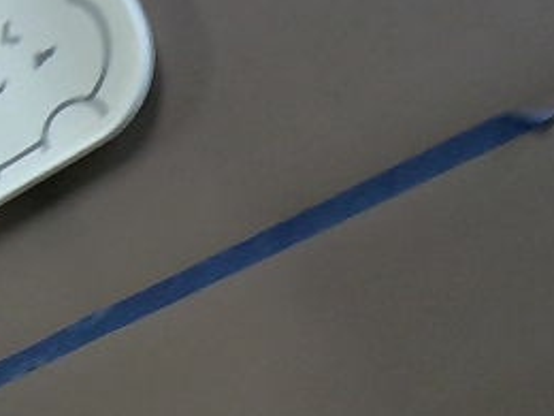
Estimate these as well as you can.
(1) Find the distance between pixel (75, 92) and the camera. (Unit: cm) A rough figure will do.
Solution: 39 cm.
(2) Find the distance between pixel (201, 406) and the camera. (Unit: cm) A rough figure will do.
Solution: 38 cm.
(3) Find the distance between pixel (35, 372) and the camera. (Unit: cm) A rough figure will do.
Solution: 40 cm.
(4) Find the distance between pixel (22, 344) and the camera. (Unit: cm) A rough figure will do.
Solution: 40 cm.
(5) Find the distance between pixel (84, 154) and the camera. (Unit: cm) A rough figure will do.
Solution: 39 cm.
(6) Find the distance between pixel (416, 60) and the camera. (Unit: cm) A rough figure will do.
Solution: 35 cm.
